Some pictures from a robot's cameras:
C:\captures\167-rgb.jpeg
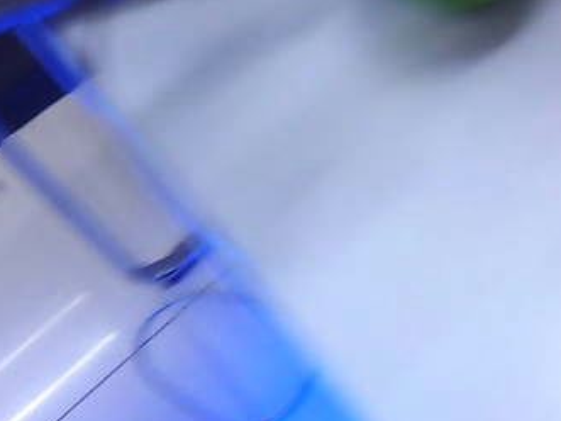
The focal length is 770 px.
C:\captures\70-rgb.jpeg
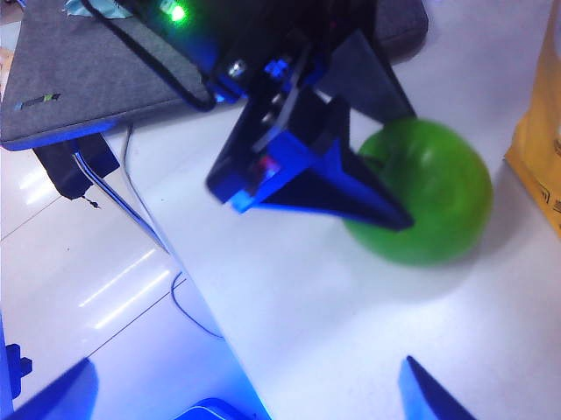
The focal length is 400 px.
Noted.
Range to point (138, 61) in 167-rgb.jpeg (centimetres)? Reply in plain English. Around 39.0 centimetres.
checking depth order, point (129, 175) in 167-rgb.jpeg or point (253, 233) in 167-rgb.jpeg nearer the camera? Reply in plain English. Point (253, 233) in 167-rgb.jpeg, I think.
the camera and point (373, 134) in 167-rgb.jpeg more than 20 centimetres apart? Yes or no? yes
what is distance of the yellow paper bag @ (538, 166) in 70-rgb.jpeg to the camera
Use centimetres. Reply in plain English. Estimated at 21.3 centimetres.
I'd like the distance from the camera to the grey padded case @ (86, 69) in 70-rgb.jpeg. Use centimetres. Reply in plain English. Depth: 39.1 centimetres.
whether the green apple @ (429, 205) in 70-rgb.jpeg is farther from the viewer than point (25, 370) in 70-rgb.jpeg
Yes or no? no
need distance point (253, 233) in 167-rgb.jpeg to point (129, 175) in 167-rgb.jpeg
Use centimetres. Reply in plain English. I get 107.5 centimetres.
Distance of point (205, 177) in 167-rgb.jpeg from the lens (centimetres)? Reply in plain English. About 34.4 centimetres from the camera.
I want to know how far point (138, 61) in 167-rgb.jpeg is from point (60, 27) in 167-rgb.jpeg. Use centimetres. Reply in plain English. That's roughly 5.7 centimetres.
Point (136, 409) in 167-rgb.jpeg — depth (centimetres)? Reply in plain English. Maybe 114.6 centimetres.
